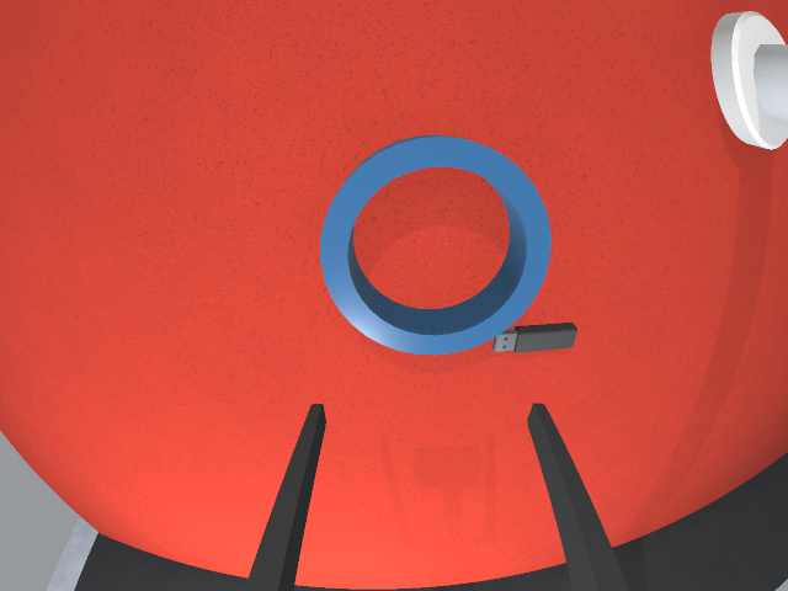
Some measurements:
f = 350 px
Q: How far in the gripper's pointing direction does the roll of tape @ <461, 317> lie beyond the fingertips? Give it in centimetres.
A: 6.7
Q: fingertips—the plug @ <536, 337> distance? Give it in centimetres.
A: 10.0
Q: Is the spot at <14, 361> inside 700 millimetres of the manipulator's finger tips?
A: Yep.
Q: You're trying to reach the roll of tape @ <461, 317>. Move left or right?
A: right
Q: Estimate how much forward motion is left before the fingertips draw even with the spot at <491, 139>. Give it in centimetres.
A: 8.0
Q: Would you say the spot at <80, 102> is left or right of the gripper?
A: left
